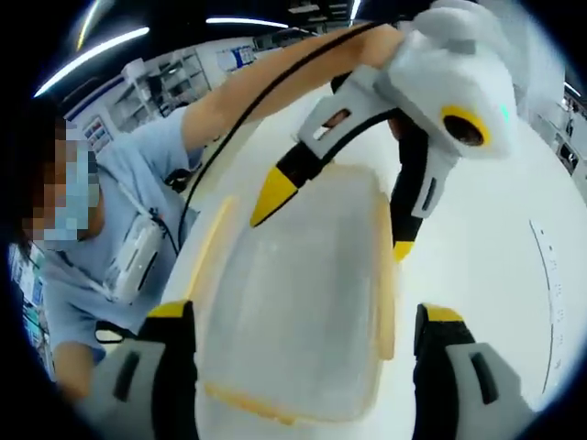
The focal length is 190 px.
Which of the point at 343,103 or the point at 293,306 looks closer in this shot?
the point at 343,103

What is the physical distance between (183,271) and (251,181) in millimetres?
186

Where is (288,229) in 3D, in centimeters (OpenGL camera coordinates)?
(-2.1, -1.0, -23.8)

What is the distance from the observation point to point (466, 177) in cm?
23.1

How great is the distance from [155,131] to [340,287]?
359mm

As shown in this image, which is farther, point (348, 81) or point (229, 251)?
point (229, 251)

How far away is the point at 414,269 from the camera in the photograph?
173 mm

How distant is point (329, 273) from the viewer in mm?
192

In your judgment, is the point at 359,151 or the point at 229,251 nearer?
the point at 229,251

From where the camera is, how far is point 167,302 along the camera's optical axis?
0.655ft

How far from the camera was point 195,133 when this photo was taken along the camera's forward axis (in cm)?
23.5

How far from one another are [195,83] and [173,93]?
68.5cm

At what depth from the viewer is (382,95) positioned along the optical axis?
0.086 metres

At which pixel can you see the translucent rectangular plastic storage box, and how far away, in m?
(297, 293), 0.185 m

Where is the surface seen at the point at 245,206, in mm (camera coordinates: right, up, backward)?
(-91, 23, -281)

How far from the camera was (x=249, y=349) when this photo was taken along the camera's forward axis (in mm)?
155

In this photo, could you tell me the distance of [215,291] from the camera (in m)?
0.203

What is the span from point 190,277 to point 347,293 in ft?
0.659
